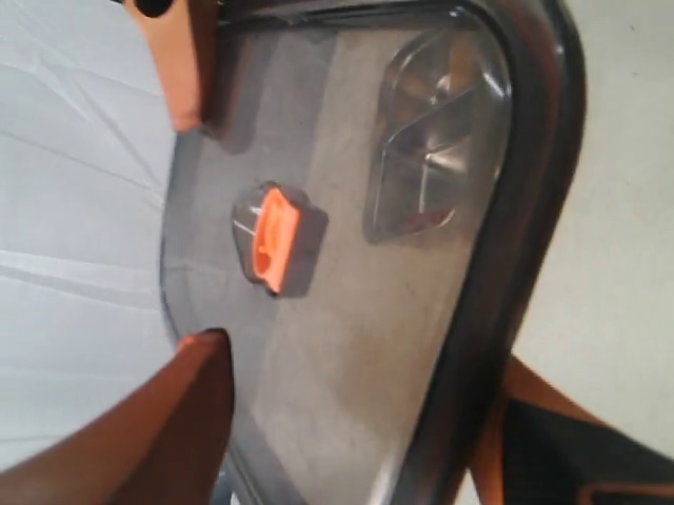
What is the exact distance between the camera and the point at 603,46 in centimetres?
37.8

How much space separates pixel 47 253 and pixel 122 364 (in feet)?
0.604

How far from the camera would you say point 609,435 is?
75mm

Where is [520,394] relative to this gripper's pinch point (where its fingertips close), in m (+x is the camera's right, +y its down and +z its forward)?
(0.029, -0.004, -0.033)

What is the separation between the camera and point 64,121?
716 millimetres

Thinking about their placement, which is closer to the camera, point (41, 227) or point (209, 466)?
point (209, 466)

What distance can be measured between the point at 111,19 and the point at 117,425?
0.803 meters

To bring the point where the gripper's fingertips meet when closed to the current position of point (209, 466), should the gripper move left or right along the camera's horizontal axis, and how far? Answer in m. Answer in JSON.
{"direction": "left", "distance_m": 0.026}

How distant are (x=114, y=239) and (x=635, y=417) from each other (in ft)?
2.177

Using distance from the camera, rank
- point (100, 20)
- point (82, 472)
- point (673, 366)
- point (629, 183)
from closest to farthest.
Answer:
point (82, 472) < point (673, 366) < point (629, 183) < point (100, 20)

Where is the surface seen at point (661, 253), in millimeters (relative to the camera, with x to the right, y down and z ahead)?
(190, 14, 306)

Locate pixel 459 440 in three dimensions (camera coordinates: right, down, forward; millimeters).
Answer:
(22, 37, 92)

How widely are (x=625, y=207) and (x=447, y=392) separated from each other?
295 millimetres

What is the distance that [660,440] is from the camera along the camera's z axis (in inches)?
11.13

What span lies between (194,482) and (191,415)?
0.013m

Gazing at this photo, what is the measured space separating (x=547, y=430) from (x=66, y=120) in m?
0.776

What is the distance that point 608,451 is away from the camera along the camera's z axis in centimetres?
7.0

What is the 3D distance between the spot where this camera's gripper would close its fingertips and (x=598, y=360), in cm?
26.0

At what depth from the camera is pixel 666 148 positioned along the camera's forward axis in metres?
0.320

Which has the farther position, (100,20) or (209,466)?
(100,20)

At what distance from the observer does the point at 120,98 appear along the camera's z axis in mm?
753

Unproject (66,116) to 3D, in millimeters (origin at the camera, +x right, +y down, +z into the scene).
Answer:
(-369, -154, 718)

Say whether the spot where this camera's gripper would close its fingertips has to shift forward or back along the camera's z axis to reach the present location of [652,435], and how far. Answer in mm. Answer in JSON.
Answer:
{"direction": "forward", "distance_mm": 167}

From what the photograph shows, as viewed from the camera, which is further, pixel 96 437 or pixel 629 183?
pixel 629 183

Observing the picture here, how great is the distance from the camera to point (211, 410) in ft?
0.331

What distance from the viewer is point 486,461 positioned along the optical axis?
97 mm

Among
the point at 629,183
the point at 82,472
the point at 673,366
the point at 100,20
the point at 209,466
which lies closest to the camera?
the point at 82,472
